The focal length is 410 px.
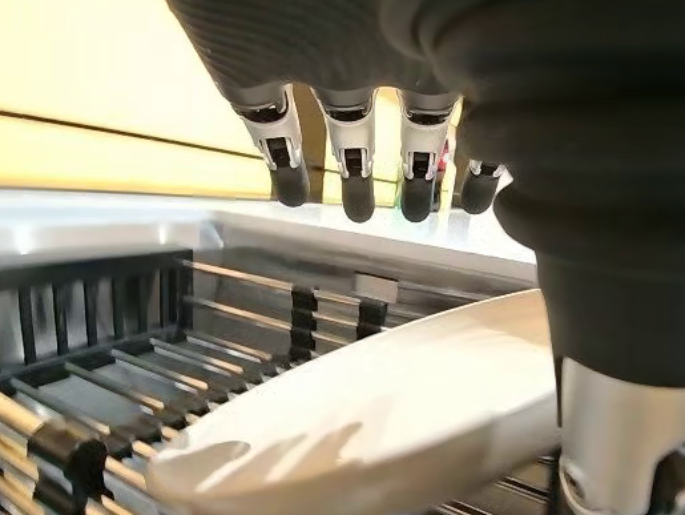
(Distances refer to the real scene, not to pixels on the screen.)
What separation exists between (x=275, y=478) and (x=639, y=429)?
0.103 meters

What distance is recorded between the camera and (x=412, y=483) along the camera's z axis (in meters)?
0.127

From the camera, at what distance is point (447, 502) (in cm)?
13.2

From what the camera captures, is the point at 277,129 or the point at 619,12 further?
the point at 277,129

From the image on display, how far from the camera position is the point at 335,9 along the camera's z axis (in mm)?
72

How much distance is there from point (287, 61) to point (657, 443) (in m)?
0.098

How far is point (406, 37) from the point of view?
0.066 meters

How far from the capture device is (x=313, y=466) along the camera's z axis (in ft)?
0.426

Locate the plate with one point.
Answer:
(377, 414)

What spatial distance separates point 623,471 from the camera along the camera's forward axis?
70 millimetres

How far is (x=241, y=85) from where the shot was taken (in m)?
0.101

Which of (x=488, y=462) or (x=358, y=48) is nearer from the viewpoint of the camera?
(x=358, y=48)

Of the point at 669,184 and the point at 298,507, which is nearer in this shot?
the point at 669,184

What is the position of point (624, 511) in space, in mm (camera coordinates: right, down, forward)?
(54, 48, 73)

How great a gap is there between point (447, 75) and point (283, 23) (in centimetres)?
3.2

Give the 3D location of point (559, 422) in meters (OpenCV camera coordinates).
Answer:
(0.045, 0.034, 0.081)

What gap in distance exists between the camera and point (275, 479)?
12.8 centimetres

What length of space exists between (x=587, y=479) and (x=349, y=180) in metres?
0.140
